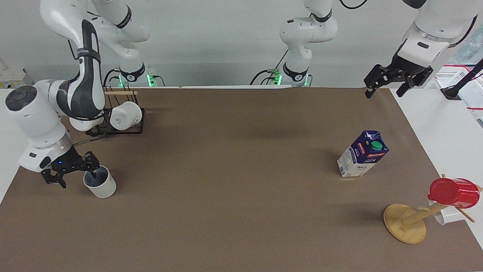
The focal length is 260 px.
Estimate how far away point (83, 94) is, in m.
0.643
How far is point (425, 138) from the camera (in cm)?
110.3
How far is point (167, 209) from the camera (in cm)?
89.9
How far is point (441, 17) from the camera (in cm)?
51.4
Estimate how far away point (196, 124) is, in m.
1.118
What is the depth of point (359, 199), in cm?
93.0
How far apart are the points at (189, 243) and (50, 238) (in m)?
0.443
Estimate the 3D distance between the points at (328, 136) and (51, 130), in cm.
97.8
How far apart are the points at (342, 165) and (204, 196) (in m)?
0.523
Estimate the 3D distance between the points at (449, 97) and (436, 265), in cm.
84.8
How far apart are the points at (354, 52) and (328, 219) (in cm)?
144.0
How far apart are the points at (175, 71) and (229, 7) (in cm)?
60.5
